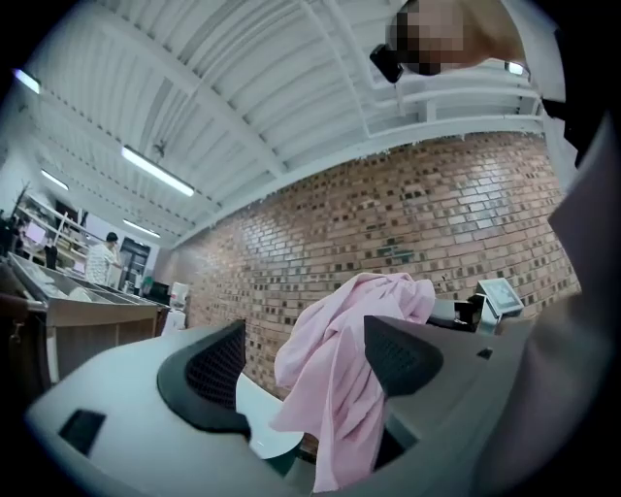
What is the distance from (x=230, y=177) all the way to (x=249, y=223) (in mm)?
951

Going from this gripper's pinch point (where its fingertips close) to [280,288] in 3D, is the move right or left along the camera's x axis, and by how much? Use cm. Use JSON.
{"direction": "left", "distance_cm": 22.8}

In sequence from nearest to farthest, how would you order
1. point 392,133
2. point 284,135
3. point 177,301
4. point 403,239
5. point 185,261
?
point 403,239 < point 392,133 < point 284,135 < point 177,301 < point 185,261

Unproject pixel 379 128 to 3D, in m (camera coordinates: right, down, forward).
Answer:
(0.760, -1.278, 1.228)

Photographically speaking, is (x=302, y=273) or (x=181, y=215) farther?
(x=181, y=215)

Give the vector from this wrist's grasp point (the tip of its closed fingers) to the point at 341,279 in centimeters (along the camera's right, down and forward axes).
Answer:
(19.4, 14.7, 79.3)

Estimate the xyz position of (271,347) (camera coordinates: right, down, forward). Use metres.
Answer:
(-0.284, 0.750, 0.960)

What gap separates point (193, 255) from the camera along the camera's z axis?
7.923ft

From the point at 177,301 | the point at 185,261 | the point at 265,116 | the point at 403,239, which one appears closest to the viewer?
the point at 403,239

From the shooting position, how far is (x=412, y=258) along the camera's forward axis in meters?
0.73

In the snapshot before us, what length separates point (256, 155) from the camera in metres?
1.46

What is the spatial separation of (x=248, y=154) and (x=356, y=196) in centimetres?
149.0

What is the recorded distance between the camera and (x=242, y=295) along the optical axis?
1.31 meters

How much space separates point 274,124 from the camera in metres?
1.28

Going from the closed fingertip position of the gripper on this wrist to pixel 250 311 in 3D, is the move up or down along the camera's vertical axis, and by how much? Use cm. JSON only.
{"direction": "down", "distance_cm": 50.9}

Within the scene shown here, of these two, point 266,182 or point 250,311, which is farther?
point 266,182

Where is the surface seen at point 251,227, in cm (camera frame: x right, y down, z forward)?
(-66.5, -23.1, 163.2)

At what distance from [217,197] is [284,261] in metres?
2.12

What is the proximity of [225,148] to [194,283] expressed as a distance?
81.93 inches

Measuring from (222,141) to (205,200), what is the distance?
1.36 metres

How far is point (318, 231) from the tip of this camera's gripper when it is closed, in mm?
1034

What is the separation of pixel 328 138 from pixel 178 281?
3836mm

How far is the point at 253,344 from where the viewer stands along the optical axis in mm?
1043

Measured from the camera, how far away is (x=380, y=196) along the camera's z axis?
961 millimetres

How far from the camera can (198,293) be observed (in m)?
1.82

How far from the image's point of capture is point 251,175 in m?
1.93

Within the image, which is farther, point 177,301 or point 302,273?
point 177,301
